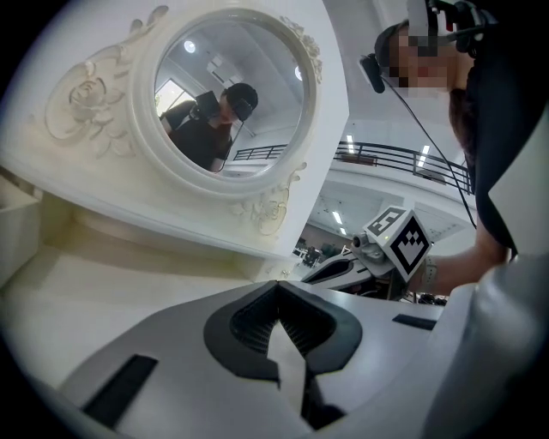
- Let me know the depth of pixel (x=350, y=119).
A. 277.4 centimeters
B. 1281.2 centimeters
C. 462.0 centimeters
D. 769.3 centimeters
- A
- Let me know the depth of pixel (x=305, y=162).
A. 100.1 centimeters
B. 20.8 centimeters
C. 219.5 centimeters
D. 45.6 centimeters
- D
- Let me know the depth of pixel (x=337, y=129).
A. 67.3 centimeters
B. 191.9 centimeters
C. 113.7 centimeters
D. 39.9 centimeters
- A
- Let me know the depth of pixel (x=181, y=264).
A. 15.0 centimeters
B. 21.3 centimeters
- B
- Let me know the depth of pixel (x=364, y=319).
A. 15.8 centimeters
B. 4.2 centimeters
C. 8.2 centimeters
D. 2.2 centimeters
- B
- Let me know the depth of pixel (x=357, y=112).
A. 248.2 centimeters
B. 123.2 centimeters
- A
